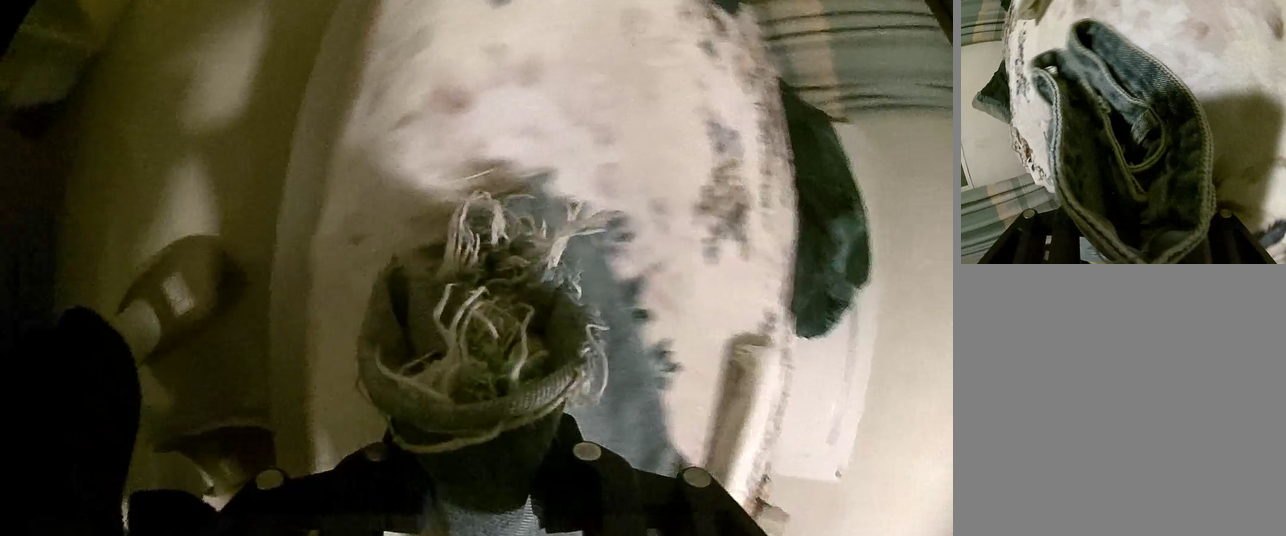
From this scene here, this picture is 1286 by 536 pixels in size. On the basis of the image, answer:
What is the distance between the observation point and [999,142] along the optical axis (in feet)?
3.16

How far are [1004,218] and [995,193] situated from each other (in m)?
0.22

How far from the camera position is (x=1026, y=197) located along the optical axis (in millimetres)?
1082

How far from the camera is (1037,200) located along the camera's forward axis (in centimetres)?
112.8

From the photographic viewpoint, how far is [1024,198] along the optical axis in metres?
1.07

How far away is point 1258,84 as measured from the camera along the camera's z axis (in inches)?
2.35

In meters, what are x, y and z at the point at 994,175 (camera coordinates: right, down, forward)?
(-1.045, 0.358, 0.944)

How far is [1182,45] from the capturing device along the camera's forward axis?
8.4cm

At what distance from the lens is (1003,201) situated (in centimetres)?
94.4

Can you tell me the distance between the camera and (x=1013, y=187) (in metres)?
1.04

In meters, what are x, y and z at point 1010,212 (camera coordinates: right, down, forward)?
(-0.946, 0.681, 0.950)

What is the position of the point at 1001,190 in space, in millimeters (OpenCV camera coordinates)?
(-1016, 495, 960)

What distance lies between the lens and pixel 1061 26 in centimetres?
16.7
